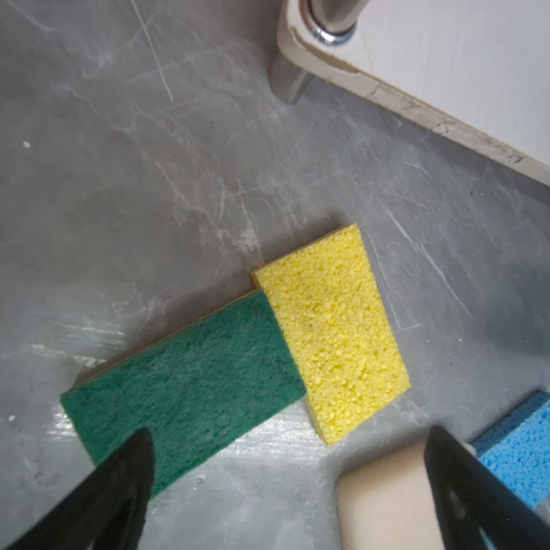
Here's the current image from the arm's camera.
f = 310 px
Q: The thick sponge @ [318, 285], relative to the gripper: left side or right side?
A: right
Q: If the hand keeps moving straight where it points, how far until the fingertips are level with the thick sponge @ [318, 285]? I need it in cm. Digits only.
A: 11.1
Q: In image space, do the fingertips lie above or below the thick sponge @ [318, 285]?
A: below
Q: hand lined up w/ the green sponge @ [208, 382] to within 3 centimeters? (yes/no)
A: no
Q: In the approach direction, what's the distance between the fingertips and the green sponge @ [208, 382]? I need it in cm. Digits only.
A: 6.4
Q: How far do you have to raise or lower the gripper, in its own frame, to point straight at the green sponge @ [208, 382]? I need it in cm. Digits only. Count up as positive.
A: -4.1
